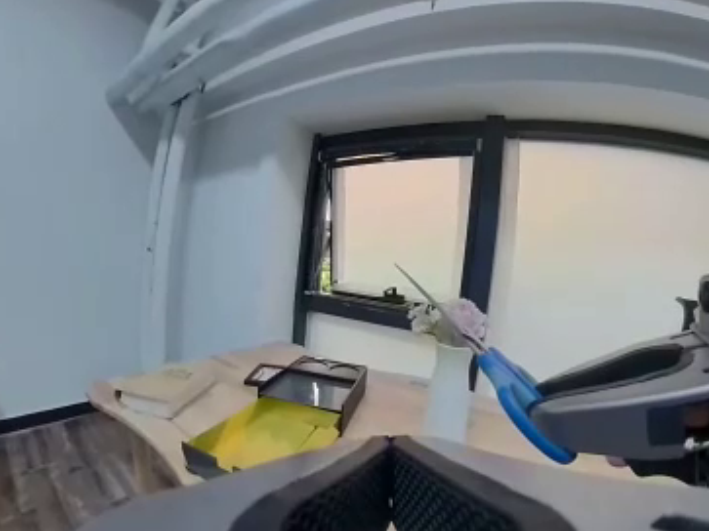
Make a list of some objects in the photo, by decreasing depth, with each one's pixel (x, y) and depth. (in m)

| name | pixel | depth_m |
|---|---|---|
| black tray | [331, 385] | 0.711 |
| yellow paper | [270, 430] | 0.571 |
| book | [165, 393] | 0.553 |
| white vase | [448, 403] | 0.548 |
| pink flower | [467, 319] | 0.510 |

